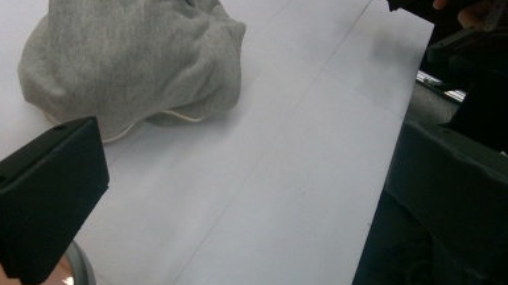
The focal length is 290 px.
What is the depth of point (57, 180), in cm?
6.7
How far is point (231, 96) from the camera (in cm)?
23.9
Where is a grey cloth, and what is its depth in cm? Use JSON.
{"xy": [132, 57], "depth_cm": 17.6}
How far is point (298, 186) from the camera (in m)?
0.247
